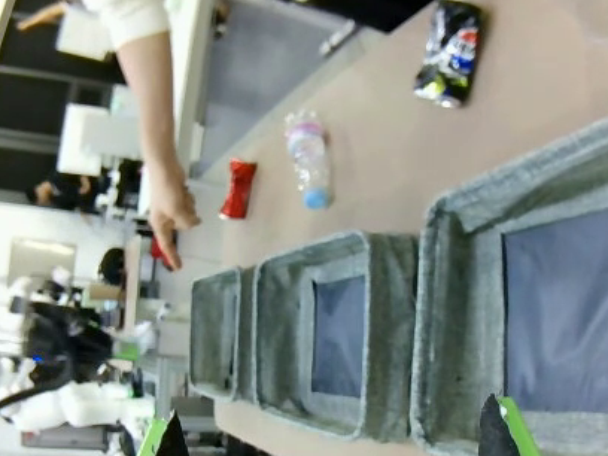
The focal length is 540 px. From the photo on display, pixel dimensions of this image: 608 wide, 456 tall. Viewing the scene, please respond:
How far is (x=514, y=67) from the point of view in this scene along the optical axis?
0.491 meters

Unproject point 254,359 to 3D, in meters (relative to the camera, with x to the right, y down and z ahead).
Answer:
(-0.071, 0.186, 0.755)

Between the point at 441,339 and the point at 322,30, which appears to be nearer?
the point at 441,339

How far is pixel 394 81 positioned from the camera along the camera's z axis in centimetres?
68.3

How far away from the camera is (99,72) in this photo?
19.181ft

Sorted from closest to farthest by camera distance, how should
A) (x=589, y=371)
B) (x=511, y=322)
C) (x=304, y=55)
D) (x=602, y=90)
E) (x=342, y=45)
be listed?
(x=589, y=371) < (x=602, y=90) < (x=511, y=322) < (x=342, y=45) < (x=304, y=55)

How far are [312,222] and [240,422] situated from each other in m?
0.436

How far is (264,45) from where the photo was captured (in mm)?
4554

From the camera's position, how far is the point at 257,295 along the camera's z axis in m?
0.773

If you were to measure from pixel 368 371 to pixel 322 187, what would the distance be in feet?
1.096

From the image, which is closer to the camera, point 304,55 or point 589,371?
point 589,371

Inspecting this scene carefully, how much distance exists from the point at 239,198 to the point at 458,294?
686 millimetres

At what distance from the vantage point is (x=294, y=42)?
395.6cm

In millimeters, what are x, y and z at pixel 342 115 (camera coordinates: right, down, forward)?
(56, -168, 799)

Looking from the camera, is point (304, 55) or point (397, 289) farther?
point (304, 55)

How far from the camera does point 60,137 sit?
575.1cm

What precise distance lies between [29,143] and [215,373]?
5573 millimetres

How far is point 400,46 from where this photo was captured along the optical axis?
67.7 centimetres

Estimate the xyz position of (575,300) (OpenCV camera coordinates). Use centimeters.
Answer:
(21.3, 5.3, 38.7)

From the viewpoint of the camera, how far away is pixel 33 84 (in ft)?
18.270

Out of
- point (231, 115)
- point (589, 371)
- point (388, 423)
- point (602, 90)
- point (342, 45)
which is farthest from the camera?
point (231, 115)

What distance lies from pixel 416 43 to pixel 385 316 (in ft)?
1.122

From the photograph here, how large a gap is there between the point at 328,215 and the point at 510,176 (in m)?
0.421
